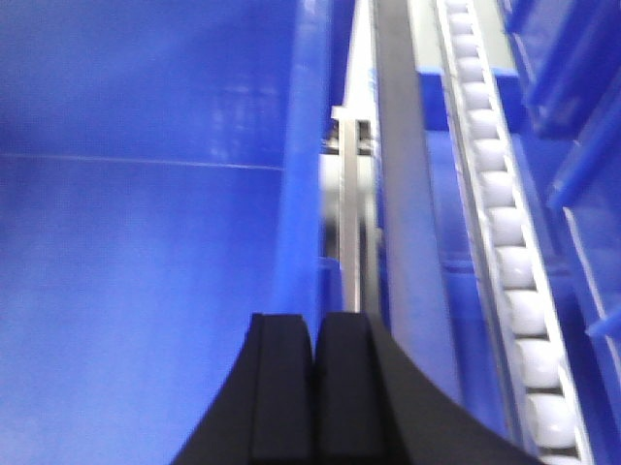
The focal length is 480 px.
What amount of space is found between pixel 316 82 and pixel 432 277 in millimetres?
158

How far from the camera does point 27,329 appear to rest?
12.35 inches

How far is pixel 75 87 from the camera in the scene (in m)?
0.33

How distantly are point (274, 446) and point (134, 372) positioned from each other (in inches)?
10.03

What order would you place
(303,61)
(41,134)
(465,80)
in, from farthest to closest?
(465,80)
(41,134)
(303,61)

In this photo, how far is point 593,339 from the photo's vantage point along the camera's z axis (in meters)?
0.32

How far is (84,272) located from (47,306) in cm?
3.1

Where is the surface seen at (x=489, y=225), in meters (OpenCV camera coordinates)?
(0.143, 0.006, 0.384)

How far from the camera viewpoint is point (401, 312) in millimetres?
303

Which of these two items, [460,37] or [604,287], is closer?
[604,287]

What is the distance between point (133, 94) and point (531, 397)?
0.33 meters

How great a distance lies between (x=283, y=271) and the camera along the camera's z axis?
187 millimetres

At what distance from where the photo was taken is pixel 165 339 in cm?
31.0

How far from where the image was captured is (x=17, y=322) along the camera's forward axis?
0.32 m

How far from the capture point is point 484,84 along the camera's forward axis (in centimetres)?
48.0

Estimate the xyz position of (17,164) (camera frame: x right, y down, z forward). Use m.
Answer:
(-0.228, -0.042, 0.379)

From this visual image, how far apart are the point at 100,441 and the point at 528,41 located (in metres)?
0.46

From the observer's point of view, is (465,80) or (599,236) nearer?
(599,236)

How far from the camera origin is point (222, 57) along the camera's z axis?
305mm

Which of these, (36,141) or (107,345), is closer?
(107,345)

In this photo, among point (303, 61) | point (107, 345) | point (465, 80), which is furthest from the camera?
point (465, 80)

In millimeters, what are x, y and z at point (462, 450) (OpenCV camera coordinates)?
(21, 33, 68)

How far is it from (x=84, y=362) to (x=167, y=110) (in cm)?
17.6
